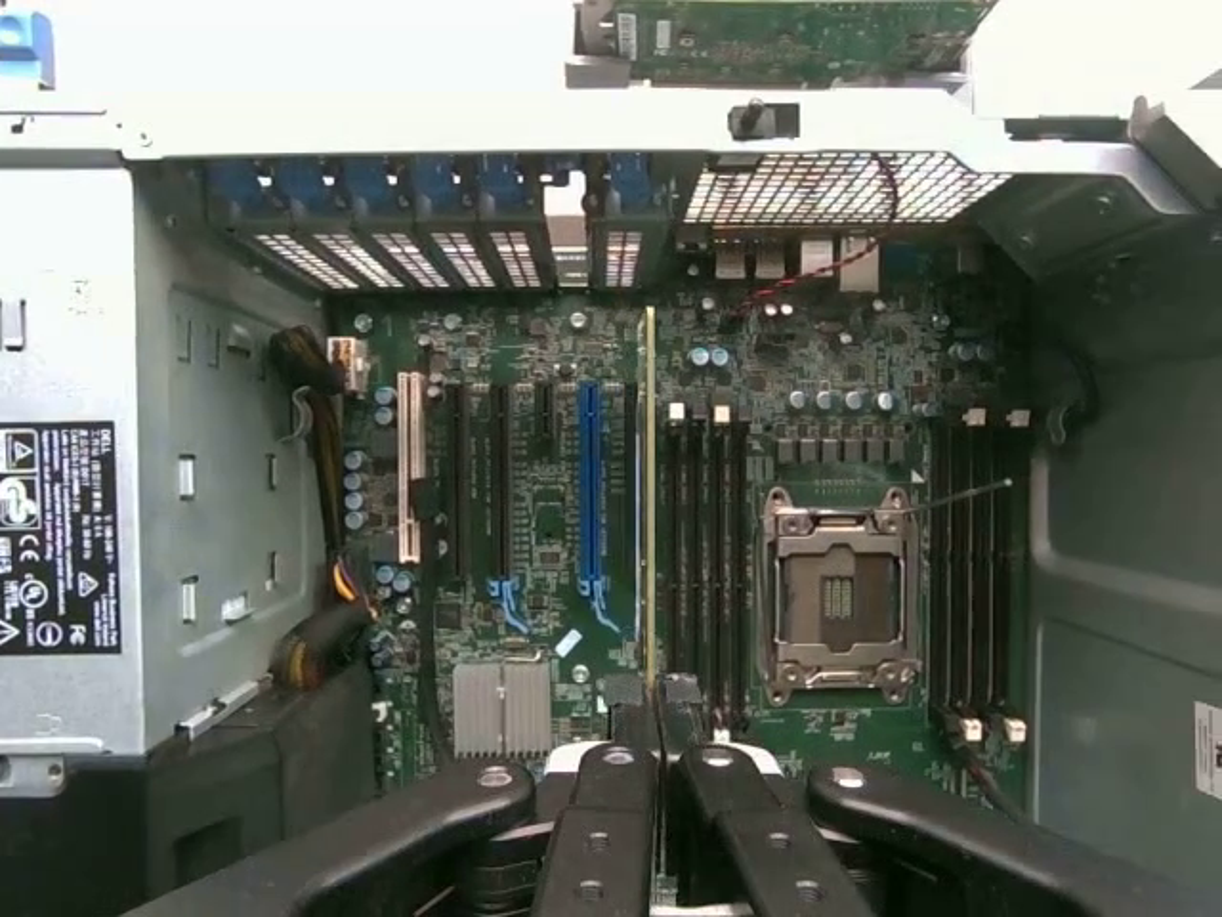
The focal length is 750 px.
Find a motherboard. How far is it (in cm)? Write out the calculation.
Location: (707, 478)
Opposite edges: (348, 513), (1024, 520)
Span in pixels = sqrt((1024 - 348)^2 + (520 - 513)^2) = 676 px
Actual span ≈ 31.7 cm
Depth = focal length * actual span / span in pixels = 750 * 31.7 / 676 = 35.2 cm
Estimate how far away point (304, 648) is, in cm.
28.2
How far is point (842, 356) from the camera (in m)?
0.352
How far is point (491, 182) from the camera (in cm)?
23.1
